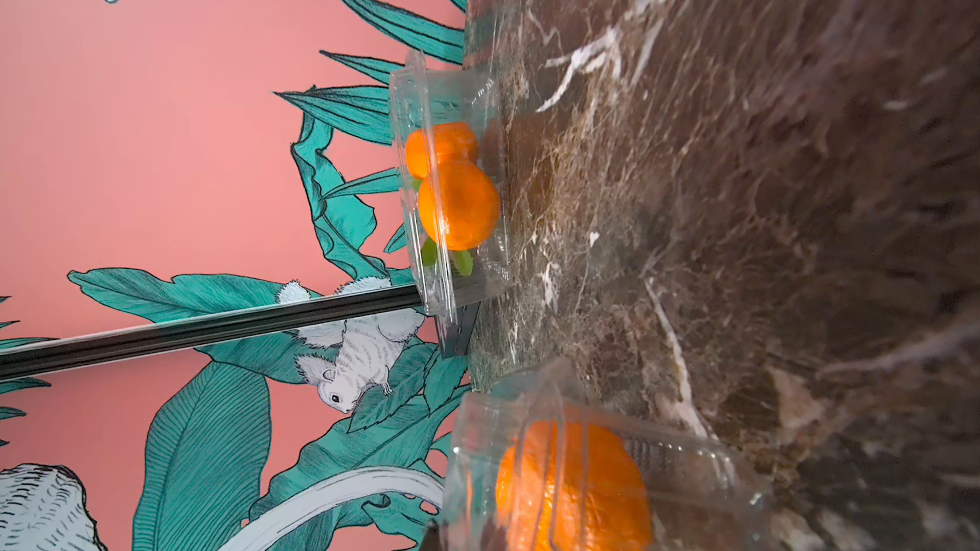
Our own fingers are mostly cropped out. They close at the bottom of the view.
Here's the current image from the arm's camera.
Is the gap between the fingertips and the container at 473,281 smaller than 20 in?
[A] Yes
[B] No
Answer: [A]
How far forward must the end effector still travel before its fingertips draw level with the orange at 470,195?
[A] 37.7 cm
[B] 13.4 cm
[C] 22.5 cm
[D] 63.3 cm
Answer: [C]
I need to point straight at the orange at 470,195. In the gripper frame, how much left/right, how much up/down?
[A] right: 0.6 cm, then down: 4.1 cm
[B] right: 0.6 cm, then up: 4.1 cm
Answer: [B]
